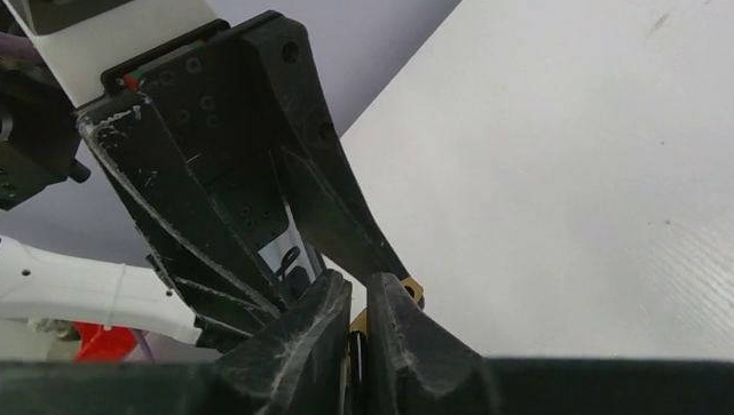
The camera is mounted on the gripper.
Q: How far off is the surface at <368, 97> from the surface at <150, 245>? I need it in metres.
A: 0.607 m.
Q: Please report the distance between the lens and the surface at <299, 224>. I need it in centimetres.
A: 22.4 cm.
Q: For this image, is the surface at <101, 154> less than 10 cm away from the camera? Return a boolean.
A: False
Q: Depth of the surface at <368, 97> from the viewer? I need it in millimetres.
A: 758 mm.
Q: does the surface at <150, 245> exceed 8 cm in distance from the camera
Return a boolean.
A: True
